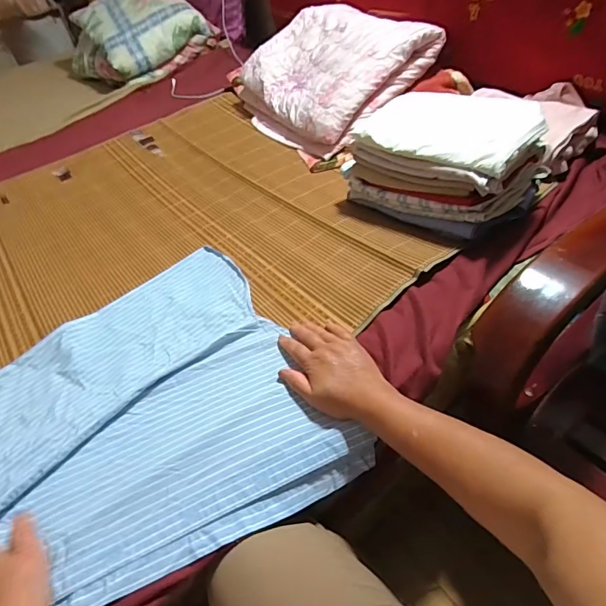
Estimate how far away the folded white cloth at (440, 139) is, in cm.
73.8
